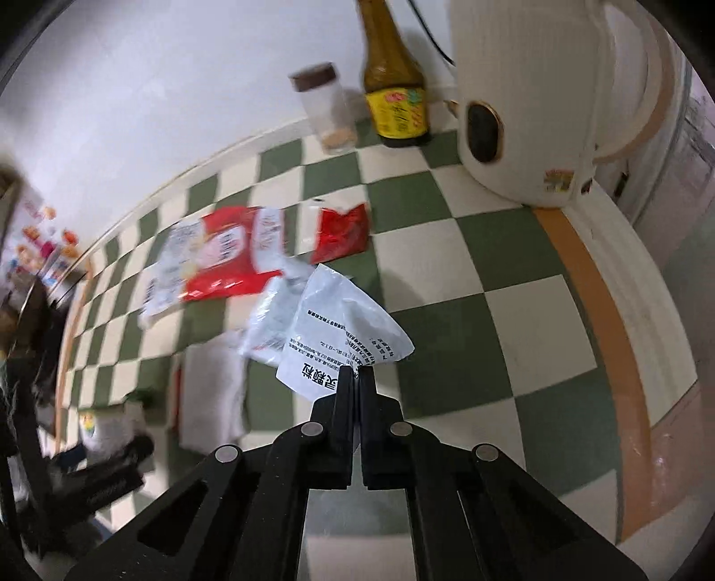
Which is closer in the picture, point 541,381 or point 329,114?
point 541,381

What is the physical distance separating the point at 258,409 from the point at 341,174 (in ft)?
0.765

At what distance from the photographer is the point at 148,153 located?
0.271 meters

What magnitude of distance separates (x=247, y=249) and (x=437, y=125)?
269mm

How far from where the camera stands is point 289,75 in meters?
0.244

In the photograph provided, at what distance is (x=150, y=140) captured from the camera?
0.256m

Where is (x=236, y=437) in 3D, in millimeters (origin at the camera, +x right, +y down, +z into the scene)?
(-90, 99, 169)

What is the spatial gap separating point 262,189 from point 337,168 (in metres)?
0.091

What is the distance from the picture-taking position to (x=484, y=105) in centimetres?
15.6

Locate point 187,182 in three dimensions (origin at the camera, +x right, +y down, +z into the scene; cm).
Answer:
(-26.9, -19.1, 33.8)

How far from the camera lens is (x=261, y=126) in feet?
0.982

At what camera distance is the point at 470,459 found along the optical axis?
64 millimetres

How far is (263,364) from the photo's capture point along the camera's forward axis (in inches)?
7.49

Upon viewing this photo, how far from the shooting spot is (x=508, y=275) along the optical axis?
0.576 ft

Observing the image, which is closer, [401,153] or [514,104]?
[514,104]

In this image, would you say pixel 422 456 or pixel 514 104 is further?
pixel 514 104

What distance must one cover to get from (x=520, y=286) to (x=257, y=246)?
0.730 feet

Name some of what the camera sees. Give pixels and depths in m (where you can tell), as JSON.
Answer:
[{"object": "cream kettle", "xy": [536, 89]}, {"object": "plain white wall", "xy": [178, 89]}, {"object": "brown sauce bottle", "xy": [395, 103], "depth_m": 0.215}, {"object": "orange band", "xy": [594, 286]}, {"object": "clear jar", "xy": [328, 111]}]
